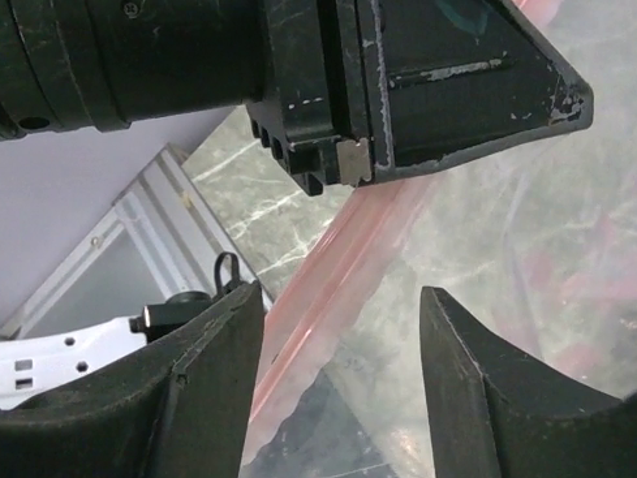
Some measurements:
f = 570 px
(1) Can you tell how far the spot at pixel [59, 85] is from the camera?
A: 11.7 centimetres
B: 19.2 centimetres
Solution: A
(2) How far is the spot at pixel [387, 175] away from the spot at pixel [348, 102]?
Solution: 2.0 centimetres
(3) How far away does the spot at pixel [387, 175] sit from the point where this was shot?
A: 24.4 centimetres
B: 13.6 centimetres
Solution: B
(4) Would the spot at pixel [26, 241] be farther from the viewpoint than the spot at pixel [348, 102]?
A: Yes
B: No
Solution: A
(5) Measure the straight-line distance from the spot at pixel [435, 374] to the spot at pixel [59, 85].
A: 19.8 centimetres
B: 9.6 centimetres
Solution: B
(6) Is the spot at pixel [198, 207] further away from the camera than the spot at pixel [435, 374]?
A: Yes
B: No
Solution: A
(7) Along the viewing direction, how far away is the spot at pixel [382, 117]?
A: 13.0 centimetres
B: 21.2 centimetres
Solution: A
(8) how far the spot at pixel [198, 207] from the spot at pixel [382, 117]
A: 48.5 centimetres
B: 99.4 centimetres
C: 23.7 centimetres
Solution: A
